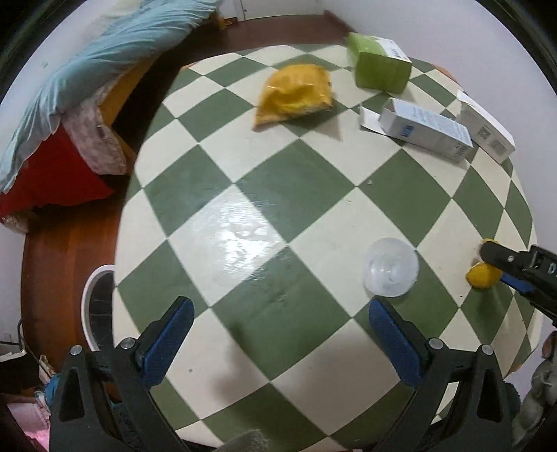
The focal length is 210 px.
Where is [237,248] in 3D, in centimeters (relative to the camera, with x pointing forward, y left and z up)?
(16.3, 3.3, -1.0)

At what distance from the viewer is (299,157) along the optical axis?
183 mm

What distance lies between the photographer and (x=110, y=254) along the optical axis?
2.080 ft

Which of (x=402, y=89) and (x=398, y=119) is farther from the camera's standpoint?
(x=402, y=89)

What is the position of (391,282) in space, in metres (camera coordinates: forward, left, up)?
(0.136, -0.079, -0.034)

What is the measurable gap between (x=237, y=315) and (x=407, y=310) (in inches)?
5.14

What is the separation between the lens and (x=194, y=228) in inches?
6.73

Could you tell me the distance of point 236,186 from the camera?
0.587 ft

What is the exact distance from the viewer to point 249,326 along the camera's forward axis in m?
0.145

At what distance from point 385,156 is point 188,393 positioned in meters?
0.276

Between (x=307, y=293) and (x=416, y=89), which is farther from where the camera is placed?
(x=416, y=89)

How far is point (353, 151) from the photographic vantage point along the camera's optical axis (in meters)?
0.181

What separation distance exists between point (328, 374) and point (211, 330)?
0.093 meters

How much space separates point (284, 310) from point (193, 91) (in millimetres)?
303

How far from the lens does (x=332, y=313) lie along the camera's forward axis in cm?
14.3

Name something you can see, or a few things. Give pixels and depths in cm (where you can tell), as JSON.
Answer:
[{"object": "red cloth", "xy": [55, 173]}, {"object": "peel", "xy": [482, 275]}, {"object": "white bin", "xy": [97, 306]}, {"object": "green box", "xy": [381, 66], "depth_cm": 17.2}, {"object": "clear plastic cup", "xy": [390, 267]}, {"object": "blue blanket", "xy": [104, 59]}]

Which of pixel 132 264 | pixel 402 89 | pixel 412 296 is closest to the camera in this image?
pixel 412 296

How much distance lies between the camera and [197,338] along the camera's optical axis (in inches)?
5.67
